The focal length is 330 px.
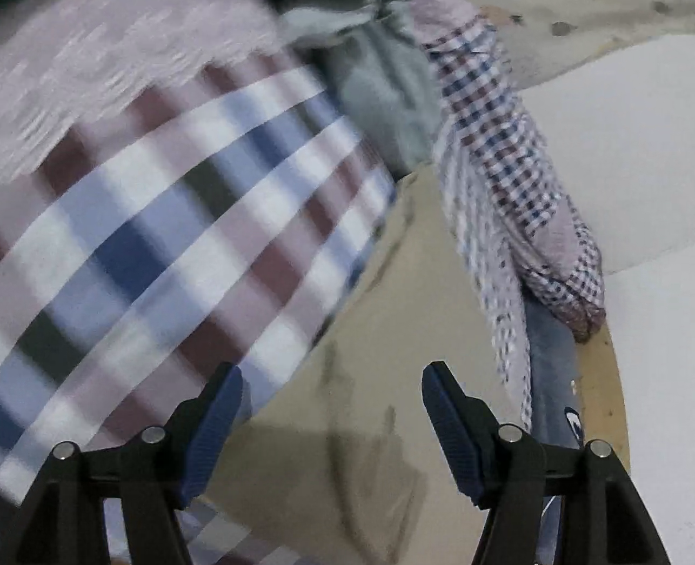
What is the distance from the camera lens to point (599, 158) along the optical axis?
1.072 meters

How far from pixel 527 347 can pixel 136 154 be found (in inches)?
47.71

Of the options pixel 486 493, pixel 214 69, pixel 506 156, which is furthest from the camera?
pixel 506 156

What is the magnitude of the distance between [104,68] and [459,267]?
0.374 meters

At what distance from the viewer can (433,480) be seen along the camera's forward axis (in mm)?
238

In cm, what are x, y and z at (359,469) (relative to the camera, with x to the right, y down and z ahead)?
(0.8, 10.8, 17.1)

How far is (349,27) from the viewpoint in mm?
185

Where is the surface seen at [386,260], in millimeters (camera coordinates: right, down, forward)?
(27, -15, 231)

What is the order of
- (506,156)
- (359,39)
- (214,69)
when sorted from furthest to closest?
(506,156) > (359,39) > (214,69)

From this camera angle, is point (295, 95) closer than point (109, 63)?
No

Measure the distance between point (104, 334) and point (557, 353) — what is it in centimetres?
132.1

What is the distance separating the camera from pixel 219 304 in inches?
4.94

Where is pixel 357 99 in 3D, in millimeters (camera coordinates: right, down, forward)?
(9, -141, 230)

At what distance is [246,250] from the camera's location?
140 millimetres

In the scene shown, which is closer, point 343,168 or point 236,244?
point 236,244

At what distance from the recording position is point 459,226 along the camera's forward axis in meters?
0.510

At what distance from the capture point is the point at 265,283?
145mm

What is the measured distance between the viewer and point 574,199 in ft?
4.067

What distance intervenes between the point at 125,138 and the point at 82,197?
3.0 cm

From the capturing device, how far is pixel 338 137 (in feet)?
0.713

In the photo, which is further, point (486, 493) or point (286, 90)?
point (286, 90)

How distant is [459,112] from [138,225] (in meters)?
0.867

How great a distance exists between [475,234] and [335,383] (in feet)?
1.684
